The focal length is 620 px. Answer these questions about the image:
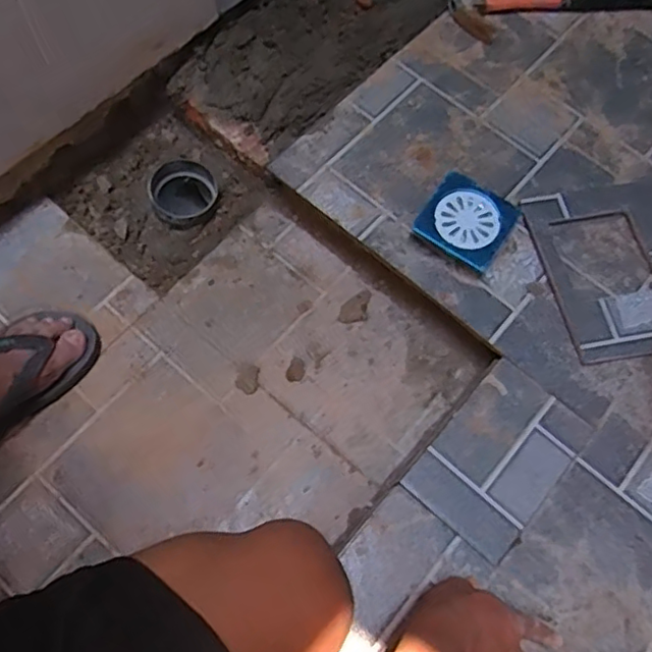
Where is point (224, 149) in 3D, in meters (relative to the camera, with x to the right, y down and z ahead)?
(-0.143, -0.249, 0.877)

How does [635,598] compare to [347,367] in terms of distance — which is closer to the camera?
[635,598]

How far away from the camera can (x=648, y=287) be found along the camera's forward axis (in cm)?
76.4

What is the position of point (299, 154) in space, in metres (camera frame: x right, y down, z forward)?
(-0.036, -0.224, 0.815)

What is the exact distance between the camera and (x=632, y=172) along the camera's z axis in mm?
838

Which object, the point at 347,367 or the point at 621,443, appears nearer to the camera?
the point at 621,443

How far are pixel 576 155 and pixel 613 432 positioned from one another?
0.378 metres

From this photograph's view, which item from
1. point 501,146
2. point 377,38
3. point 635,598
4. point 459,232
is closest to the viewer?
point 635,598

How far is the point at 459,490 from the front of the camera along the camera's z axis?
0.658 meters

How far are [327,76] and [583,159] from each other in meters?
0.369

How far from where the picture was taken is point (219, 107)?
867 millimetres

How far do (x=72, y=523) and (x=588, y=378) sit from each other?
2.002ft

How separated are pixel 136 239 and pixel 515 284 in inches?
20.03

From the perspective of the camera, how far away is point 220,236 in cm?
86.0

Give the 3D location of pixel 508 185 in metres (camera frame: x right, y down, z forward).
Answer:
(0.238, -0.182, 0.817)

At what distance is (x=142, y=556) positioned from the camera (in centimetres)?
49.5

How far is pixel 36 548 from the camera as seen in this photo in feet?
2.218

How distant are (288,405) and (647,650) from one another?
44.9 centimetres

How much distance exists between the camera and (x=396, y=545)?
2.081ft

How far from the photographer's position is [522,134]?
0.853 m

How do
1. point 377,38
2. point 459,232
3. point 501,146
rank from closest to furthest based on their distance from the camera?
point 459,232 → point 501,146 → point 377,38

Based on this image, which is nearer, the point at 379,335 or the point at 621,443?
the point at 621,443

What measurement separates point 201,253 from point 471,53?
0.483 meters
